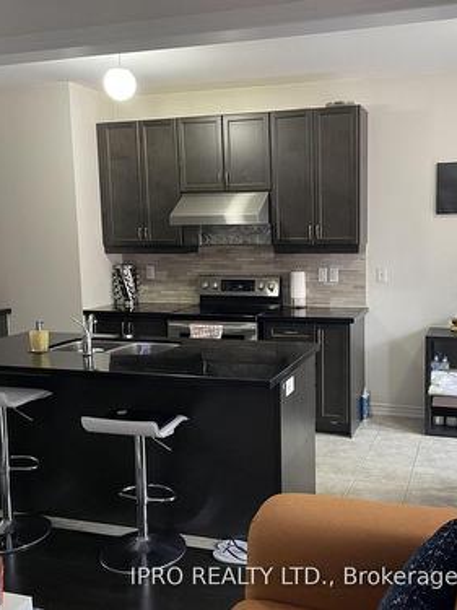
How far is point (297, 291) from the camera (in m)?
5.012
